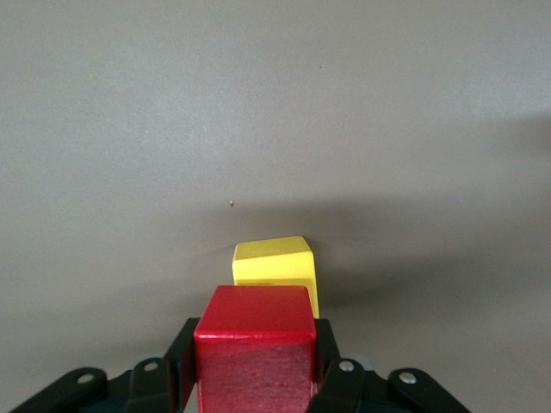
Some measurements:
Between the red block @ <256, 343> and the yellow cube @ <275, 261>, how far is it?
0.057 m
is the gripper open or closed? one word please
open
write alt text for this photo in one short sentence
a red block sits between black gripper fingers with a yellow block just behind it on a plain grey surface.
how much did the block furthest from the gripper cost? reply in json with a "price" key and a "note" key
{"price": null, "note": "can't tell the price from a photo"}
